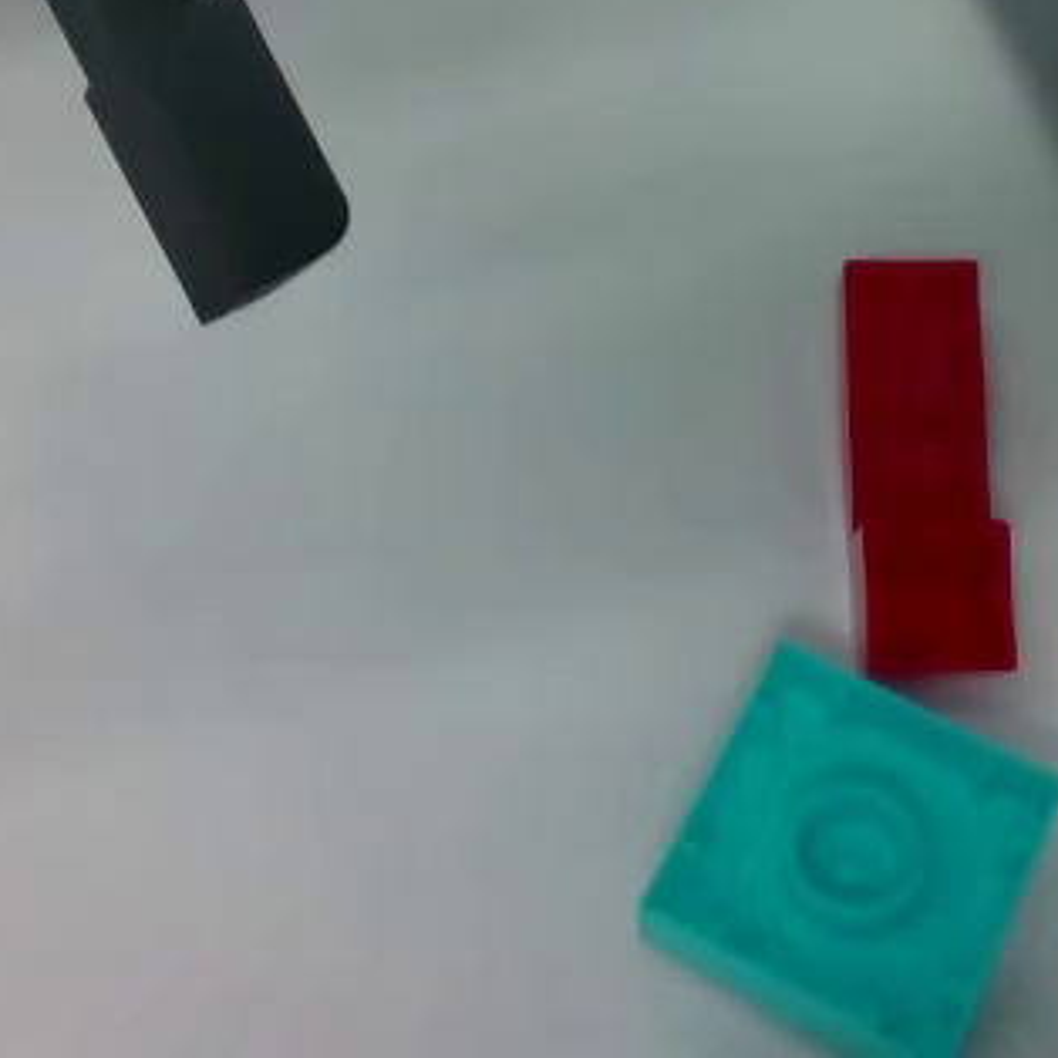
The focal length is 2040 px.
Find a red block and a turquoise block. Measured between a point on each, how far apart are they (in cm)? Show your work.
Red block: at (921, 463), depth: about 22.1 cm
Turquoise block: at (860, 850), depth: about 19.8 cm
Offset in the image plane: about 3.6 cm
Depth offset = 22.1 - 19.8 = 2.3 cm
Distance = sqrt(offset in the image plane^2 + depth offset^2) = sqrt(3.6^2 + 2.3^2) = 4.3 cm
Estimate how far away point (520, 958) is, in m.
0.20
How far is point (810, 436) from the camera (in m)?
0.23
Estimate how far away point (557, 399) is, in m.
0.24
